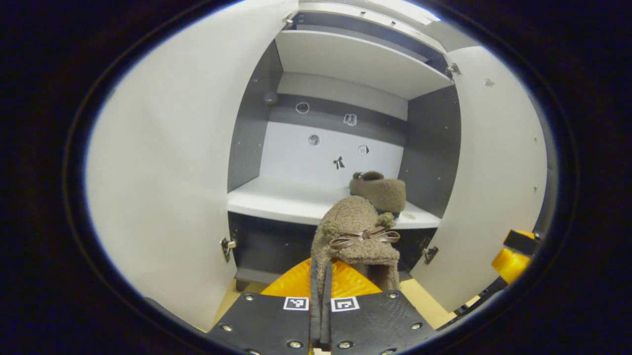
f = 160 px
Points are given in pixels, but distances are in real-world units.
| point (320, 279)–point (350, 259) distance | 31 millimetres. |
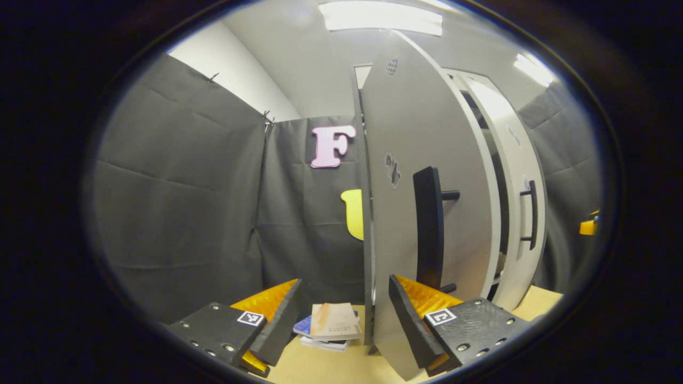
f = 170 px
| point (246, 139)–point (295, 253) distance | 903 millimetres. |
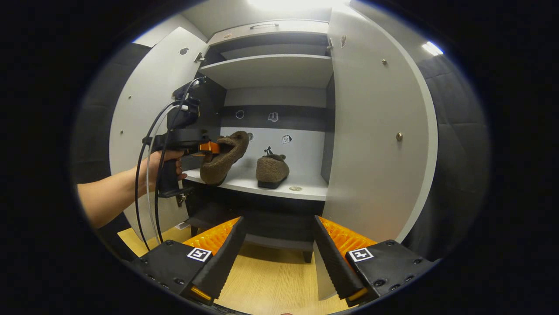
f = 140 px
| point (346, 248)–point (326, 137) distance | 519 millimetres. |
